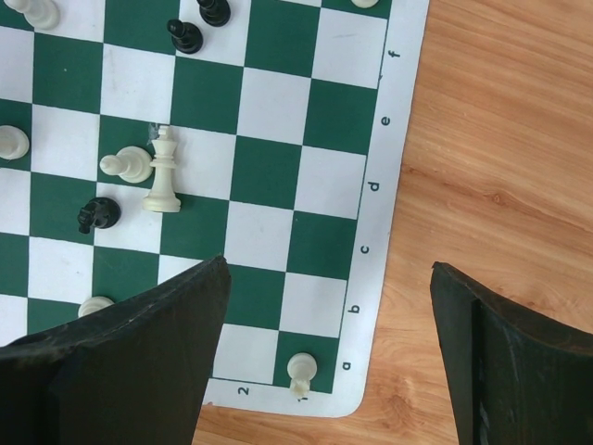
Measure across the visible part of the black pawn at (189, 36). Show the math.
True size ~ 1.6 cm
Endpoints: (171, 36), (202, 36)
Size in the image = 202 - 171 = 31 px
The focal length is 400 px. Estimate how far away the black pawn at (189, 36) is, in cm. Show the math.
Distance = focal length * true size / size in the image = 400 * 1.6 / 31 = 20.6 cm
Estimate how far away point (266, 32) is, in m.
0.213
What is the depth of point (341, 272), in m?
0.236
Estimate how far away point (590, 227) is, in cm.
24.0
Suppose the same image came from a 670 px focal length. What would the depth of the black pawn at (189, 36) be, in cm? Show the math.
Distance = focal length * true size / size in the image = 670 * 1.6 / 31 = 34.6 cm
